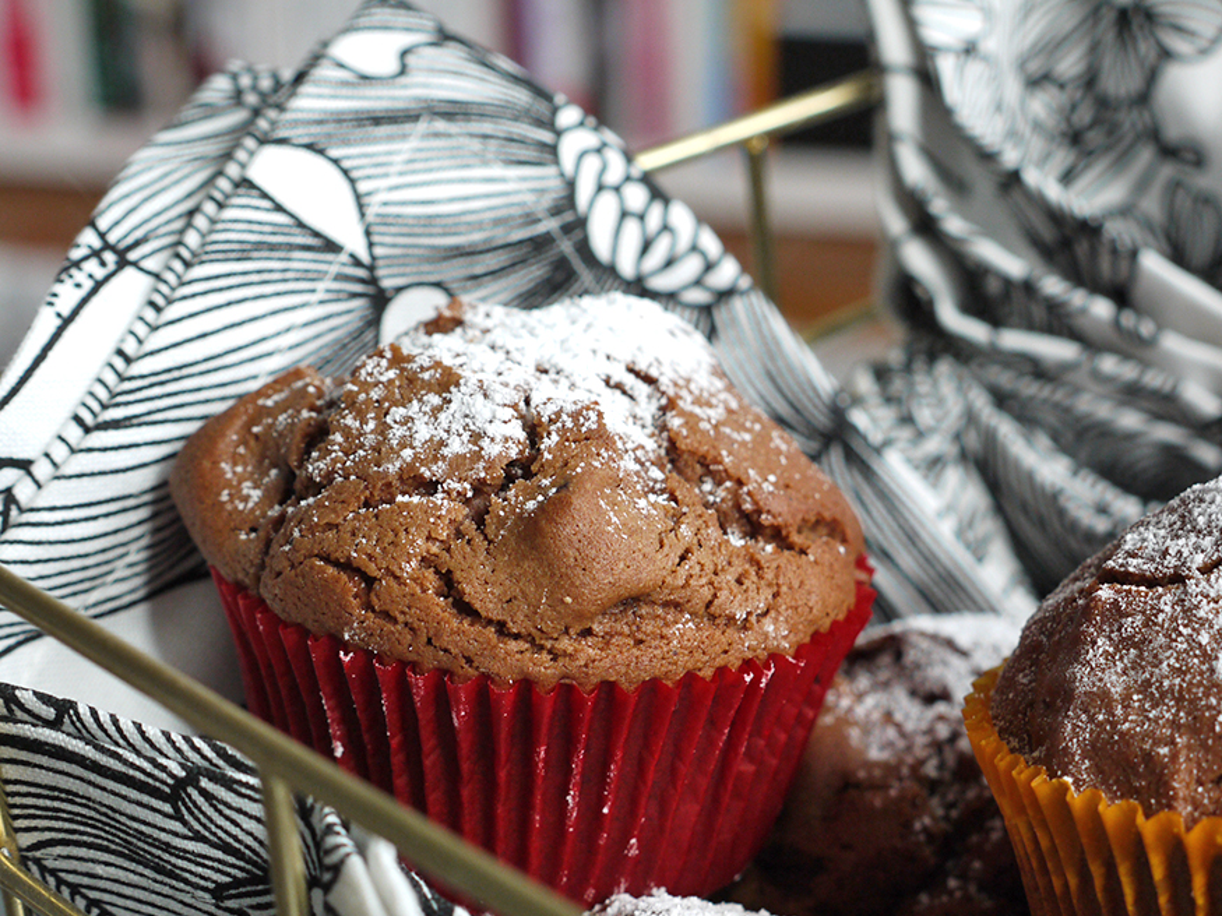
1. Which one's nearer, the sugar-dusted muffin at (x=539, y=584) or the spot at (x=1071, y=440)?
sugar-dusted muffin at (x=539, y=584)
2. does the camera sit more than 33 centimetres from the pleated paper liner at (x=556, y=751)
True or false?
false
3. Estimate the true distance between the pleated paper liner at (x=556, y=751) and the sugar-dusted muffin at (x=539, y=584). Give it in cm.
2.0
